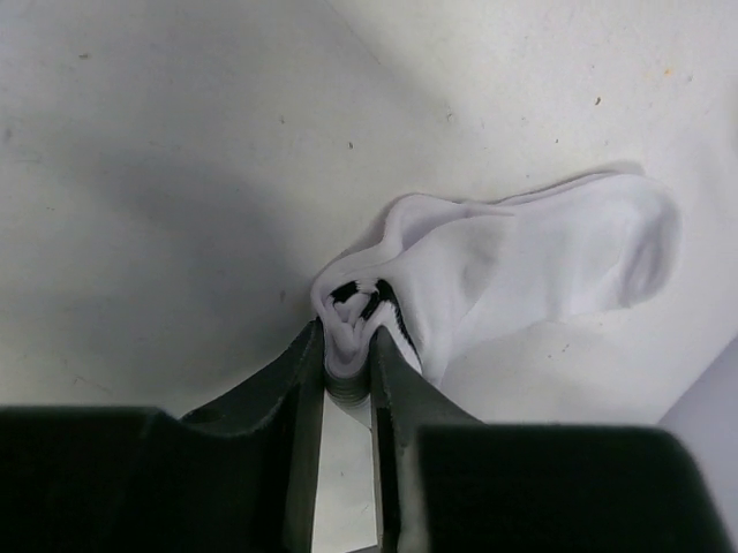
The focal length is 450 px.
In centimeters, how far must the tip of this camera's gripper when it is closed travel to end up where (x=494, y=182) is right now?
7.8

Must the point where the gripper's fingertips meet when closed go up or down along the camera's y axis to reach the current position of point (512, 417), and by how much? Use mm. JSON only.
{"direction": "down", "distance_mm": 78}

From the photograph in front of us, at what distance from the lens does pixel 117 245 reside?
0.108 meters

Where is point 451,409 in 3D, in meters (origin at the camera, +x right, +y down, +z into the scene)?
(0.015, 0.023, 0.081)

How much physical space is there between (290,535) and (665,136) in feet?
0.790

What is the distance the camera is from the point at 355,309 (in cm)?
15.2

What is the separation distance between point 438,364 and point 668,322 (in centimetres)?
30.4

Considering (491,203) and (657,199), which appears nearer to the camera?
(491,203)

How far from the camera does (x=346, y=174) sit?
13.2cm

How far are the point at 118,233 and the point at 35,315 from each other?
0.091 ft

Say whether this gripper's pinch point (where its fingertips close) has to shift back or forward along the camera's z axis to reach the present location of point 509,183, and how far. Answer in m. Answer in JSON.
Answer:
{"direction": "forward", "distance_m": 0.024}

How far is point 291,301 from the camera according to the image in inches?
5.79

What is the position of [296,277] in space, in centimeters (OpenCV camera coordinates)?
(-2.2, -0.1, 14.3)

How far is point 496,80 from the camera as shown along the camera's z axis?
0.142m

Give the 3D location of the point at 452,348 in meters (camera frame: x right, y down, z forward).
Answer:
(0.038, 0.031, 0.203)

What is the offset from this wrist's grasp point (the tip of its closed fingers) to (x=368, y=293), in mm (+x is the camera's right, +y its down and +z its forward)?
(6, -13, 6)

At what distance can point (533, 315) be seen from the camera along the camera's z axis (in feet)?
0.755

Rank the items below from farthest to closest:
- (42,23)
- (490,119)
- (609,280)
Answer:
(609,280)
(490,119)
(42,23)

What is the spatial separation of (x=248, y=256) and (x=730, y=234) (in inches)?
15.34

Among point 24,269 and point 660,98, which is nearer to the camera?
point 24,269

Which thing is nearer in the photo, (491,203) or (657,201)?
(491,203)

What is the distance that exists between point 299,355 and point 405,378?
0.092 ft

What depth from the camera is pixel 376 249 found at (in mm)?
151

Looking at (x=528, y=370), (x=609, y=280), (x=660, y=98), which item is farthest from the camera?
(x=528, y=370)

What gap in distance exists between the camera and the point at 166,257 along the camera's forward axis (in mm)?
116

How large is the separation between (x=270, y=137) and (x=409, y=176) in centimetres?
5.0

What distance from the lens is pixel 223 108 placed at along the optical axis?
0.104 m
